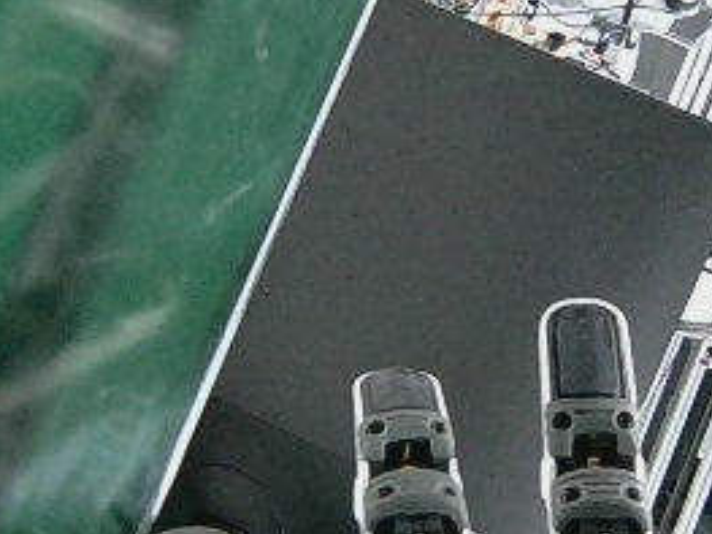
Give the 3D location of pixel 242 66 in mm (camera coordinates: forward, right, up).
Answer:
(145, -13, 23)

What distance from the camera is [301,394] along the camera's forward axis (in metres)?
0.613

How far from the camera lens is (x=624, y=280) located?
0.568 meters

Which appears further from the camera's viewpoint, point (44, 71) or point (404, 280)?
point (404, 280)

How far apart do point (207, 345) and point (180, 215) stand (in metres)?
0.095

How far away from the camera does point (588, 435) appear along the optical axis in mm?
233

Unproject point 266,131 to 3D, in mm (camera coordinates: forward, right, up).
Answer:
(191, -13, 20)

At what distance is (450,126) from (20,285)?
0.494 metres

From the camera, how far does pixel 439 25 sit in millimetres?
580

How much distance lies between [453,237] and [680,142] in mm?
114

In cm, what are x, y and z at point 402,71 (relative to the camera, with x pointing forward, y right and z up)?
(58.8, 2.2, 9.1)

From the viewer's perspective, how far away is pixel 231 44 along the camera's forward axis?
133 mm

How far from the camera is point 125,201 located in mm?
120

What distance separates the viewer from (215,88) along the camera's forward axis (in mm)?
135

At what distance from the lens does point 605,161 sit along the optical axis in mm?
566

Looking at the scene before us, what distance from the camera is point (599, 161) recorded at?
1.859 ft

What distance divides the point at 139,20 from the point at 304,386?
518mm

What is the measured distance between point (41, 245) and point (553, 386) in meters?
0.156

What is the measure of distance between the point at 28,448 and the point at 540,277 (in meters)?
0.472
